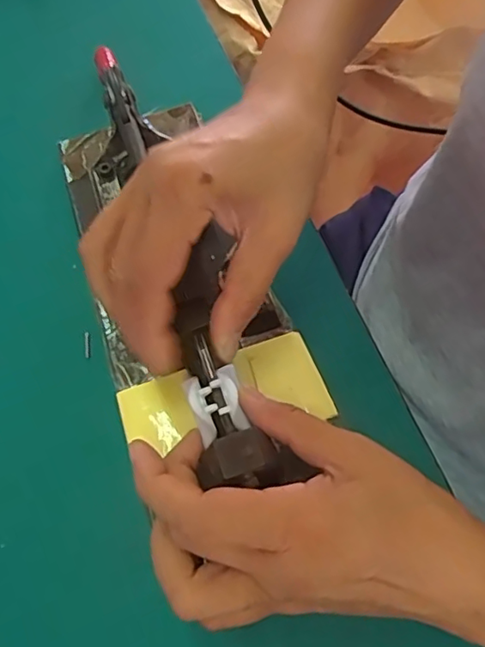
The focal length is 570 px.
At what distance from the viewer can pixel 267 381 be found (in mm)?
313

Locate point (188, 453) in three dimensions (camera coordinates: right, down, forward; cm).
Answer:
(-2.6, 6.0, 27.2)

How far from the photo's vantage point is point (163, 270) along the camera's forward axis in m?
0.237

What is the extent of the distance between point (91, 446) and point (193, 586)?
0.108 meters

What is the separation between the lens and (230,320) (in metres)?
0.261

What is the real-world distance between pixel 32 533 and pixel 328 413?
0.544ft

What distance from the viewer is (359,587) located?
238 millimetres

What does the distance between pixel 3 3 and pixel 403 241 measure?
0.369 metres

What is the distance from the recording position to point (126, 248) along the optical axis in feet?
0.799

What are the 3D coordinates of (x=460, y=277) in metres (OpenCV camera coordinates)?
(0.122, -0.027, 0.324)

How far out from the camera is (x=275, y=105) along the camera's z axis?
0.863 feet

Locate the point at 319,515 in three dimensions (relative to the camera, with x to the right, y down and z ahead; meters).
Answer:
(0.029, 0.073, 0.227)

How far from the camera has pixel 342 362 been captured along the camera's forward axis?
0.326 meters

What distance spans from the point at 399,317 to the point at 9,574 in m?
0.282

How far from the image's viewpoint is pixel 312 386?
1.028ft

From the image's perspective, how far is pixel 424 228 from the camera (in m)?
0.333

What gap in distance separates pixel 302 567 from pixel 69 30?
0.449m
